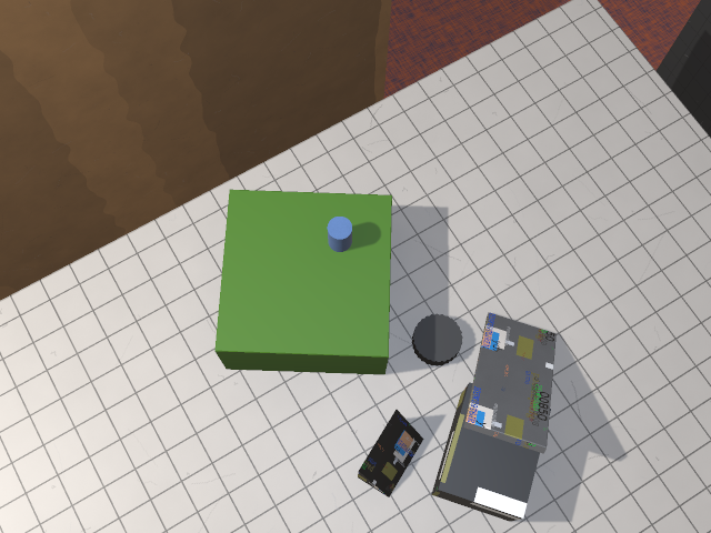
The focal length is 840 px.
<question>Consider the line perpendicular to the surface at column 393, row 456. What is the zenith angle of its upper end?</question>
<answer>61°</answer>
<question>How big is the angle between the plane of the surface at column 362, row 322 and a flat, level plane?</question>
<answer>0°</answer>
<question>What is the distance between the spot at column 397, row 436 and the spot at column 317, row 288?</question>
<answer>12 centimeters</answer>
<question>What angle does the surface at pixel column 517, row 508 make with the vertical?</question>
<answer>89°</answer>
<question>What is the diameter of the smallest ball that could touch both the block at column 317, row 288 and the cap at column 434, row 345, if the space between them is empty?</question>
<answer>2 centimeters</answer>
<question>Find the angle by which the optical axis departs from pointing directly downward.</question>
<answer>19°</answer>
